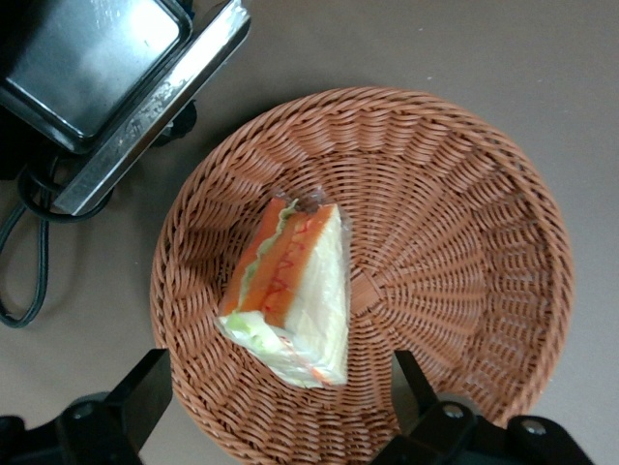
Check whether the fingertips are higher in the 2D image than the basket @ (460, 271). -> No.
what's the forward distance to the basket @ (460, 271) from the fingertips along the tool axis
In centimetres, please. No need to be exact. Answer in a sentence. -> The basket lies ahead of the gripper tips, along the gripper axis, by 14 cm.
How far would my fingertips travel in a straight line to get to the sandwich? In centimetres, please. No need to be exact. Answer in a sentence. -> Distance from the claw tips to the sandwich is estimated at 3 cm.
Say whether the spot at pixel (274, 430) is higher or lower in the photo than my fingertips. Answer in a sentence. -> In the photo, the spot at pixel (274, 430) appears lower than the fingertips.
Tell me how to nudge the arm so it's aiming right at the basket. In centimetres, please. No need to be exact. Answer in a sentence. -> To face the basket head-on, the hand should translate 13 cm to the right and 0 cm up.
